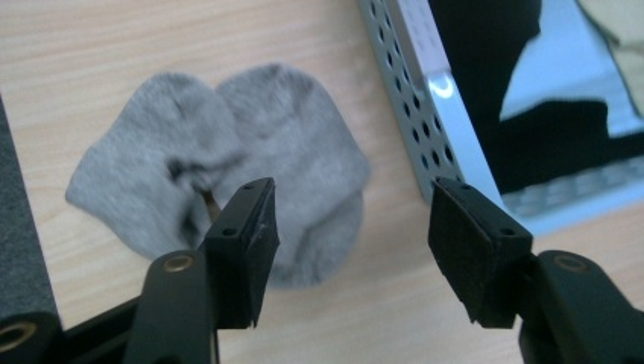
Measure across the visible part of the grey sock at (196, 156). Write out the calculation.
Real size ≈ 14.8 cm
Edge pixels: (104, 136), (362, 194)
Size in the image = √((362 − 104)² + (194 − 136)²) = 264 px
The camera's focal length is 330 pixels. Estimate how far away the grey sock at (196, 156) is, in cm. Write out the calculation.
Depth = focal length × real size / size in the image = 330 × 14.8 / 264 = 18.5 cm
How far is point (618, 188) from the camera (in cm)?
12.5
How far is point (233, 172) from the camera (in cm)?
18.5
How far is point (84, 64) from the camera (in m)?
0.186
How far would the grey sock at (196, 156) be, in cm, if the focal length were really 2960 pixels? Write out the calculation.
Depth = focal length × real size / size in the image = 2960 × 14.8 / 264 = 165.9 cm
